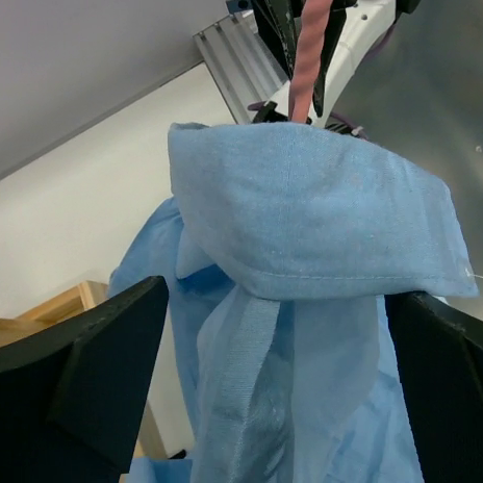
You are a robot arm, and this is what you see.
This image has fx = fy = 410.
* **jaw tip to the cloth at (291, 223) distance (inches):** 2.0
